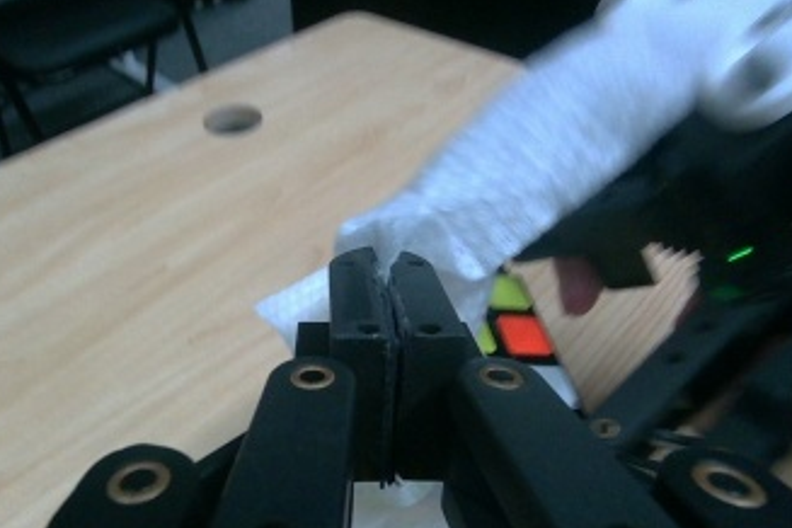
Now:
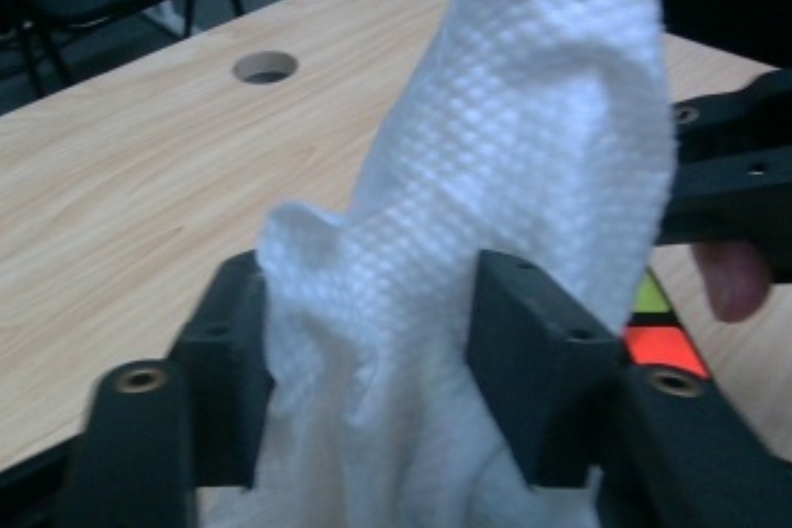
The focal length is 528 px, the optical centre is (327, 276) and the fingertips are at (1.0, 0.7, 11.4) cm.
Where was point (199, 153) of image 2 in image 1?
[178, 199]
